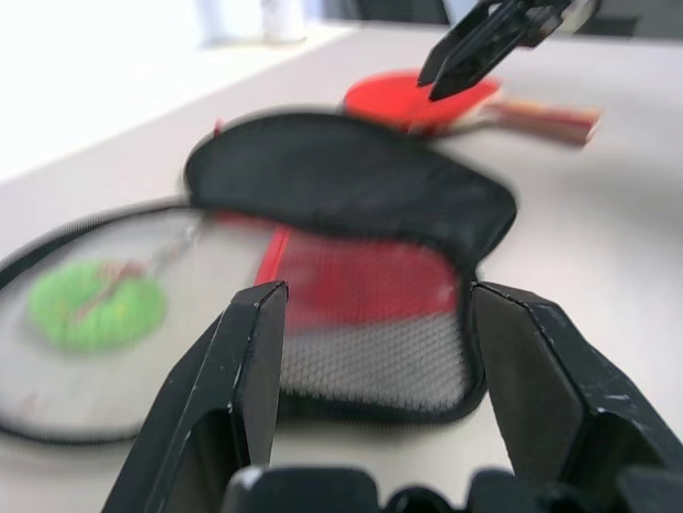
In this image, the depth of the spot at x=380, y=215 is roughly 0.30 m.
The real-world distance between the spot at x=497, y=119 and the spot at x=482, y=266 is approximately 0.22 m.
Of the spot at x=497, y=119 and the spot at x=301, y=281, the one sitting further away is the spot at x=497, y=119.
Relative to the camera, the spot at x=206, y=417 sits at a depth of 0.06 m.
The depth of the spot at x=492, y=51 is 0.27 m.
Checking the spot at x=482, y=266 against the spot at x=400, y=378, the one with less depth is the spot at x=400, y=378.
